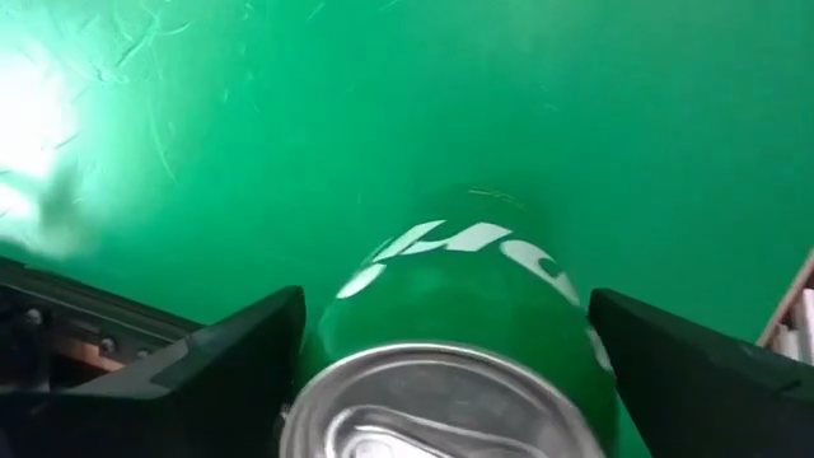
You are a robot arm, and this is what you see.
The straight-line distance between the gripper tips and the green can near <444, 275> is 4 centimetres.
